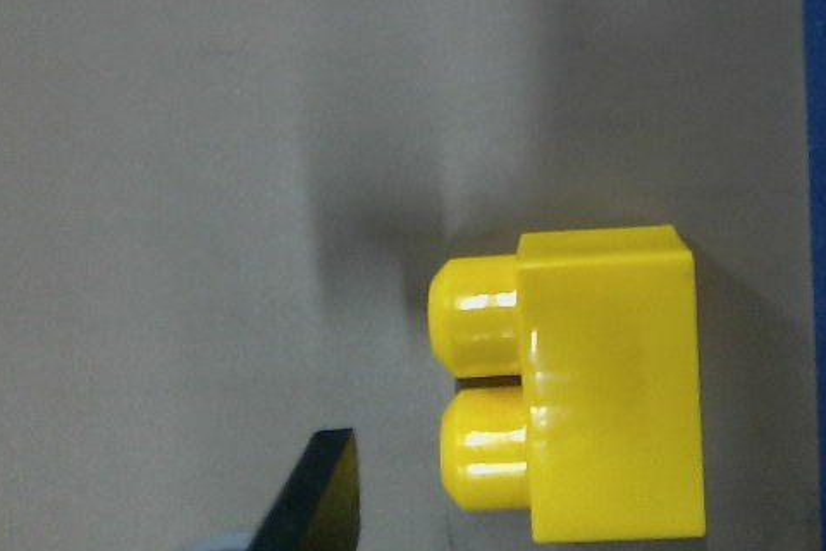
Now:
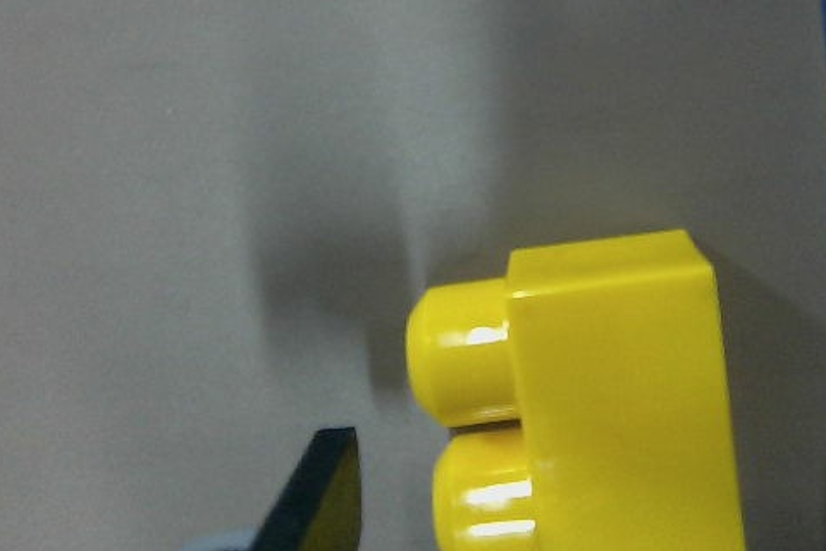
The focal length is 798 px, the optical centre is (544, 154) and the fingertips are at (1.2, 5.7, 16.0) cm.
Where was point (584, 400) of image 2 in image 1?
[576, 363]
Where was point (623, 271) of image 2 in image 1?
[617, 254]
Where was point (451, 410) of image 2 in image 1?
[462, 364]
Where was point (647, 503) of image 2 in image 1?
[623, 459]
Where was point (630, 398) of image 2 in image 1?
[615, 365]
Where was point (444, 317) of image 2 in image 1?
[462, 284]
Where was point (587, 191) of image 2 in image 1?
[591, 187]
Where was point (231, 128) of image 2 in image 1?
[290, 111]
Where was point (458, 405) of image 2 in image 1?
[468, 360]
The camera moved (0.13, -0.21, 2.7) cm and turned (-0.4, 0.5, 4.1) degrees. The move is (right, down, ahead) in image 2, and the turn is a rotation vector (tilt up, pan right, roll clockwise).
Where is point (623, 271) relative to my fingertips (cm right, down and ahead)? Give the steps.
Same point in image 1: (617, 254)
Lens distortion: small
Corrected for the turn = (617, 254) rotated by (0.4, -0.5, -4.1) degrees = (617, 243)
Disparity in y = 243 - 271 = -28 px
Pixels from centre = 243 - 154 = 89 px
Depth = (focal length * move down - pixels from centre * move ahead) / disparity = (798 * (-0.21) - 89 * 2.7) / (-28) = (-167.58 - 240.3) / (-28) = -407.88 / (-28) = 14.6 cm
Right of the camera = (x - centre x) * depth / focal length = (623 - 544) * 14.6 / 798 = 1.4 cm
Down from the camera = (y - centre y) * depth / focal length = (271 - 154) * 14.6 / 798 = 2.1 cm
Offset = (right, down, depth) - fingertips = (1.4, 2.1, 14.6) - (1.2, 5.7, 16.0) = (0.2, -3.6, -1.4) cm
Would the fingertips close on that exact spot? no
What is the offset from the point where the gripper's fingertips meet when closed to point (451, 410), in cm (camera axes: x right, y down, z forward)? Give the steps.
Same point in image 1: (462, 364)
Lens distortion: small
Corrected for the turn = (462, 364) rotated by (0.4, -0.5, -4.1) degrees = (470, 364)
Disparity in y = 364 - 410 = -46 px
Pixels from centre = 364 - 154 = 210 px
Depth = (focal length * move down - pixels from centre * move ahead) / disparity = (798 * (-0.21) - 210 * 2.7) / (-46) = (-167.58 - 567) / (-46) = -734.58 / (-46) = 16.0 cm
Right of the camera = (x - centre x) * depth / focal length = (451 - 544) * 16.0 / 798 = -1.9 cm
Down from the camera = (y - centre y) * depth / focal length = (410 - 154) * 16.0 / 798 = 5.1 cm
Offset = (right, down, depth) - fingertips = (-1.9, 5.1, 16.0) - (1.2, 5.7, 16.0) = (-3.1, -0.6, 0.0) cm
Would the fingertips close on that exact spot? maybe
